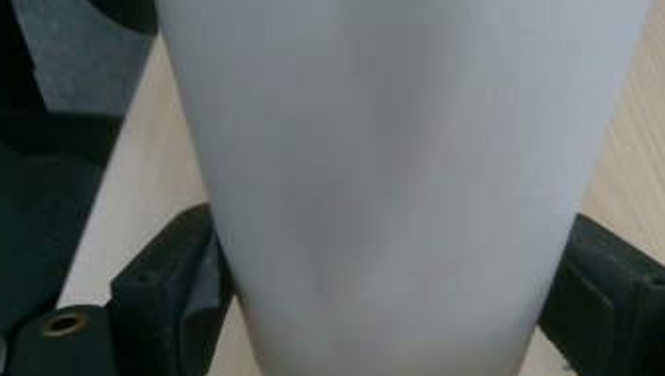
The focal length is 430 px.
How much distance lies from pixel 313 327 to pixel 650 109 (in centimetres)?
28.9

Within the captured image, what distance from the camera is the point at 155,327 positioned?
0.211 feet

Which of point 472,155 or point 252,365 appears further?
point 252,365

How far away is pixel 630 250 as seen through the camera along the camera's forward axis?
0.074m

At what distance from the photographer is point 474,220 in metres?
0.057

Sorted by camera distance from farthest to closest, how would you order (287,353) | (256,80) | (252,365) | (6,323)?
(6,323)
(252,365)
(287,353)
(256,80)

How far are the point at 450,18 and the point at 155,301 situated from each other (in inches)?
2.16

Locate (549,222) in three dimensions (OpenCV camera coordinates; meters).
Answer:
(0.032, 0.005, 0.063)

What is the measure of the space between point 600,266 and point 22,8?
132.5 cm

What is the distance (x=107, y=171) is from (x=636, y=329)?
195 mm

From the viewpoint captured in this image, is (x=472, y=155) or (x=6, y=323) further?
(x=6, y=323)

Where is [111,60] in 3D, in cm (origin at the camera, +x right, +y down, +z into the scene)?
(-51.8, -30.0, 101.7)

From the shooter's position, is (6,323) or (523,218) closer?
(523,218)

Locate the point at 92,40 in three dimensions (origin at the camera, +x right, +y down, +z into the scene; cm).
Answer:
(-57.4, -35.2, 103.4)

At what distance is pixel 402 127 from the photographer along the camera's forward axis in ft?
0.165

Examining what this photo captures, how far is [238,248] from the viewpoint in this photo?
0.071 meters

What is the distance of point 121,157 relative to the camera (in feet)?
0.637

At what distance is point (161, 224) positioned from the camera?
0.598ft

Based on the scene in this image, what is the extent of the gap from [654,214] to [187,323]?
25.1 centimetres

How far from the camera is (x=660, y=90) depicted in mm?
276

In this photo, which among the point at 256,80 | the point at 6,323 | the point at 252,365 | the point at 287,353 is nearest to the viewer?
the point at 256,80

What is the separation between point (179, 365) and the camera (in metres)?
0.068
